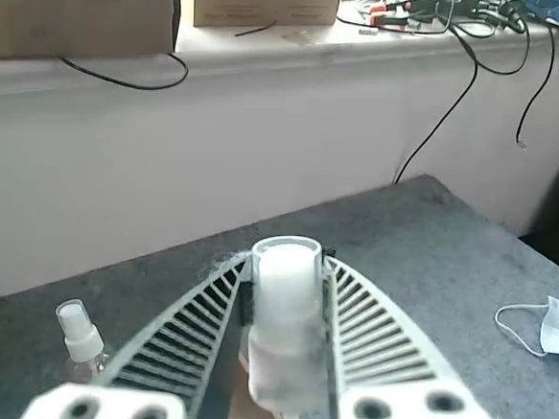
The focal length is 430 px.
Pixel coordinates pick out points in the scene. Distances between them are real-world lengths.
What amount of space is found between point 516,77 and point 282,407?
2.590ft

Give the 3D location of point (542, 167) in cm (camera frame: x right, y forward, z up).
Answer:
(60.9, 101.4, 9.8)

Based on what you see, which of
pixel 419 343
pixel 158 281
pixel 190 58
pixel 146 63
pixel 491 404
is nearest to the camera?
pixel 419 343

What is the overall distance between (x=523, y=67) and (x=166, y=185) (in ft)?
2.069

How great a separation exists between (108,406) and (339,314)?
0.179 ft

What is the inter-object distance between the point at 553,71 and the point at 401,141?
1.156 ft

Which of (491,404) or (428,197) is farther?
(428,197)

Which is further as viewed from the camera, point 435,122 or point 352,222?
point 435,122

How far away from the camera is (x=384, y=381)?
0.274ft

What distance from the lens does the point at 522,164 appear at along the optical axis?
3.111ft

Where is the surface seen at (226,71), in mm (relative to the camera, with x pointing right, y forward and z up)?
(-53, 431, 138)

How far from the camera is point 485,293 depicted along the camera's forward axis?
0.559 meters

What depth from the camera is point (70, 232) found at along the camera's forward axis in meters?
0.469

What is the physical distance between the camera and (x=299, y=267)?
0.398ft

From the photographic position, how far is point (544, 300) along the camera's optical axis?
0.561 m

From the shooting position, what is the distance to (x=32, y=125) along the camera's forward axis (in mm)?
385

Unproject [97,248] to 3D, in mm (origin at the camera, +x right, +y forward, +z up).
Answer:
(-211, 500, -45)

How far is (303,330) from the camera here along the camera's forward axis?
12.2cm

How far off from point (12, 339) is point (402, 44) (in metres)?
0.548

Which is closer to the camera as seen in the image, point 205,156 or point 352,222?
point 205,156

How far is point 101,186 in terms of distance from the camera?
0.457m

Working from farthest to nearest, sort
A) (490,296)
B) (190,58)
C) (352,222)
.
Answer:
(352,222), (490,296), (190,58)

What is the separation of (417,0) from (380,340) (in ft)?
1.914
